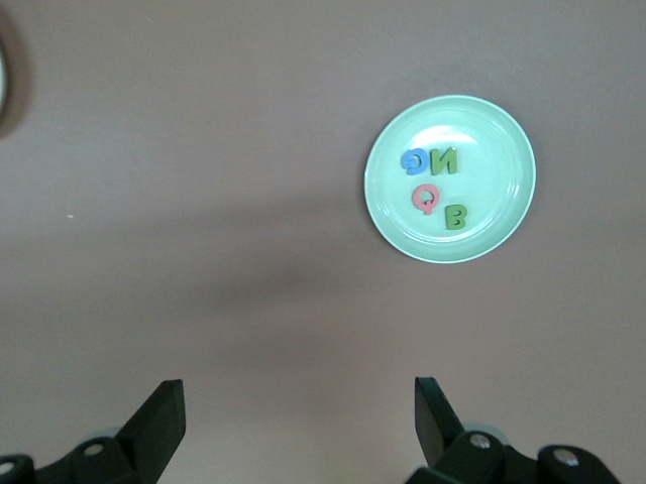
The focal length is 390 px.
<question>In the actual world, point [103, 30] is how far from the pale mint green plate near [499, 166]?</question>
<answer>The estimated distance from the pale mint green plate near [499, 166] to point [103, 30] is 20 inches.</answer>
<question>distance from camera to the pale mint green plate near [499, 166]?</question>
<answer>From the lens, the pale mint green plate near [499, 166] is about 18 inches away.</answer>
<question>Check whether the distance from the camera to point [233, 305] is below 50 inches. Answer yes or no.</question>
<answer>yes</answer>
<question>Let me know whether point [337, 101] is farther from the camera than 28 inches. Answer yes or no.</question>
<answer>no</answer>
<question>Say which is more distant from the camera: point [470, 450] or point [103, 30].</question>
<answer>As for point [470, 450] and point [103, 30], the farther away is point [103, 30].</answer>
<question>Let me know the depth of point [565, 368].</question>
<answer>Point [565, 368] appears at a camera distance of 21 inches.</answer>
